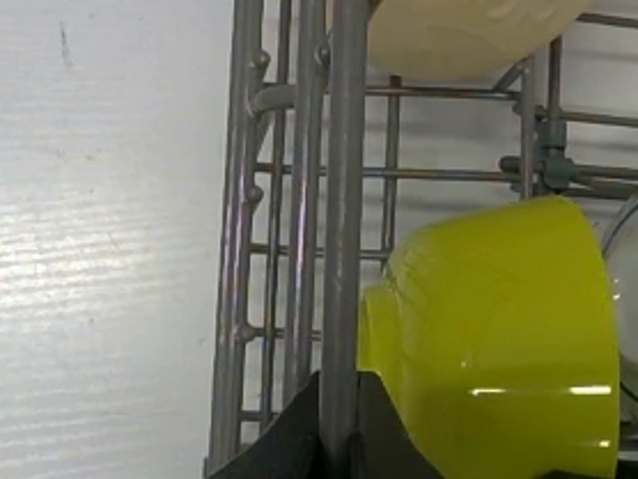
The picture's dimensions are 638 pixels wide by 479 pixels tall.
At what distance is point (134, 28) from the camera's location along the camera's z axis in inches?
13.78

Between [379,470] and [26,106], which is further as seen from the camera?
[26,106]

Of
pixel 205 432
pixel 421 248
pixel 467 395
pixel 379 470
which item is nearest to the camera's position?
pixel 379 470

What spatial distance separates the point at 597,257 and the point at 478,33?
9.3cm

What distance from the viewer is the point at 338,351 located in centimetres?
13.5

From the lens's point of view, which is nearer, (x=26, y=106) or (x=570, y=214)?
(x=570, y=214)

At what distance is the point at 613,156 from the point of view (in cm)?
35.3

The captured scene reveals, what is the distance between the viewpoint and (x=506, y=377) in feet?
0.641

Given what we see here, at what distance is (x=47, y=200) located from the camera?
0.340 meters

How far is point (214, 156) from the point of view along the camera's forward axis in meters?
0.348

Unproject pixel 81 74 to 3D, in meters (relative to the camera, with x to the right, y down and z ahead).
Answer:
(-0.089, -0.062, 0.346)

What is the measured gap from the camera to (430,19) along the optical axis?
26.5cm

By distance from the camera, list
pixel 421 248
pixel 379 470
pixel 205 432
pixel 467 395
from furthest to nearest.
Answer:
pixel 205 432
pixel 421 248
pixel 467 395
pixel 379 470

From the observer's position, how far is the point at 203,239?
13.55 inches

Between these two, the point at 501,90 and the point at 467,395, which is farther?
the point at 501,90

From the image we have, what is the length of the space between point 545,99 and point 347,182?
0.751ft

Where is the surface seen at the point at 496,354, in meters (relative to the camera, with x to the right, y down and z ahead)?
(0.040, 0.026, 0.198)

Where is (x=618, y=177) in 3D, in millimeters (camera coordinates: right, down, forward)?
(117, -24, 346)

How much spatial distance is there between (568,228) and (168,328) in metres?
0.175

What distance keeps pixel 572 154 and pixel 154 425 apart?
19.2 centimetres

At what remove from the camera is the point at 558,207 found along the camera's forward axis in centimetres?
22.3

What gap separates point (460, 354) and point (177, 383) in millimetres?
163

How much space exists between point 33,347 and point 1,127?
82mm
